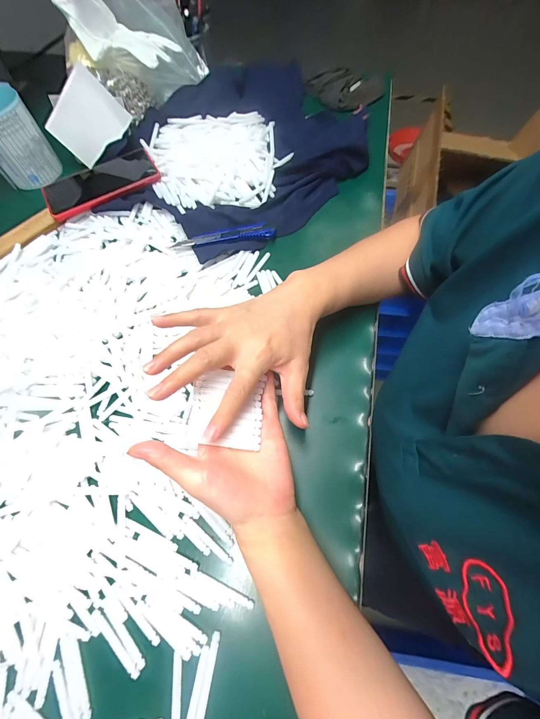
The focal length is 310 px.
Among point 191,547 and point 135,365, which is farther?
point 135,365

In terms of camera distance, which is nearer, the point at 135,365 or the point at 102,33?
the point at 135,365

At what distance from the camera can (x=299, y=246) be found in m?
0.446

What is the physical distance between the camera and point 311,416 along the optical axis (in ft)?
1.081

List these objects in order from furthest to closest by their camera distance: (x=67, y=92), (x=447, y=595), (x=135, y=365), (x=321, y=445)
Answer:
(x=67, y=92), (x=135, y=365), (x=321, y=445), (x=447, y=595)

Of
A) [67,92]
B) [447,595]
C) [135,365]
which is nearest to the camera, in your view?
[447,595]

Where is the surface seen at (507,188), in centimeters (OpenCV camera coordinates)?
(17.5, -12.6, 23.0)

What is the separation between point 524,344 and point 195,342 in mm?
220

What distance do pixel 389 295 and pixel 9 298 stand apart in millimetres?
464

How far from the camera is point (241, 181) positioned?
46.9 centimetres

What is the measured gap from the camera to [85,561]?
0.885ft

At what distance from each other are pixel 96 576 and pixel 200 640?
102mm

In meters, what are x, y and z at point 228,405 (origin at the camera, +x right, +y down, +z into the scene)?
(-0.033, 0.036, 0.245)

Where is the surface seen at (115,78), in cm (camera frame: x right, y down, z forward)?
(-22.6, -41.1, 45.5)

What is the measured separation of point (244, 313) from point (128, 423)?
0.172 m

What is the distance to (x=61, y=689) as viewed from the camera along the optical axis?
9.36 inches

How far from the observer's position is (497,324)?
18.6cm

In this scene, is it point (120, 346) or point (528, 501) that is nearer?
point (528, 501)

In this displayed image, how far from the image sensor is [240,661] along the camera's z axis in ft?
0.791

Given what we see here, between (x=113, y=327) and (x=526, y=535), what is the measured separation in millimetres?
403

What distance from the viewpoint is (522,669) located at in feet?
0.481

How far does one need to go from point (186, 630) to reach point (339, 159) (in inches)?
22.67

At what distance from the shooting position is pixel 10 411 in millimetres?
333
